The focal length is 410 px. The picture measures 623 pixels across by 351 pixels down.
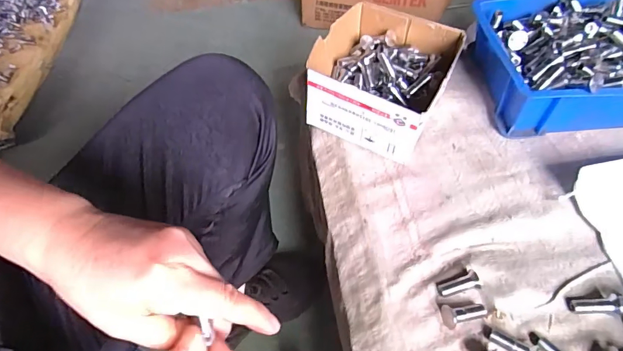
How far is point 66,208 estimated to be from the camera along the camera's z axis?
244mm

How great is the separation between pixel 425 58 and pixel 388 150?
0.13m

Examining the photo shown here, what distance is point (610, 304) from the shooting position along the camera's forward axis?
0.36 m

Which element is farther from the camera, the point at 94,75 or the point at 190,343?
the point at 94,75

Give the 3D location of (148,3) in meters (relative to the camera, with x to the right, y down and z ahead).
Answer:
(-0.511, -0.536, 1.250)

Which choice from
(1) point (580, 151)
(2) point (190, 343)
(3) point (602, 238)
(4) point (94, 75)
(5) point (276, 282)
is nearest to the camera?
(2) point (190, 343)

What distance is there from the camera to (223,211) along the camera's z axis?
1.426 feet

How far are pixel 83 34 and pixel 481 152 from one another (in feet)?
3.48

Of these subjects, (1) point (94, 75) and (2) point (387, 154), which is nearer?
(2) point (387, 154)

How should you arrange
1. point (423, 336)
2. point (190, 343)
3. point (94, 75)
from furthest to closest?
point (94, 75) > point (423, 336) > point (190, 343)

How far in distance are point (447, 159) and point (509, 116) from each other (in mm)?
86

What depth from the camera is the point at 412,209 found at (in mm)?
426

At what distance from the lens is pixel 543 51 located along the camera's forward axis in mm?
447

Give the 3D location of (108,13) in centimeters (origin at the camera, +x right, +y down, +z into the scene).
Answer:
(-57.6, -46.0, 113.3)

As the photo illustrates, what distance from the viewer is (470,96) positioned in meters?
0.52

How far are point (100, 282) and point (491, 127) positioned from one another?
442 mm

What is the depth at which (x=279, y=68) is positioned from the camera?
3.359 feet

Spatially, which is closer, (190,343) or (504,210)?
(190,343)

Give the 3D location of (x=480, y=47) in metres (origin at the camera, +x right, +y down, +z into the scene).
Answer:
(0.230, -0.174, 0.556)

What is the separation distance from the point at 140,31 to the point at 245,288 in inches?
32.20

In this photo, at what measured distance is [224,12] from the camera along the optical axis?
3.775 ft

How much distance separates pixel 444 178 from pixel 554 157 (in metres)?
0.13

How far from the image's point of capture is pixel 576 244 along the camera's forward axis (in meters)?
0.41
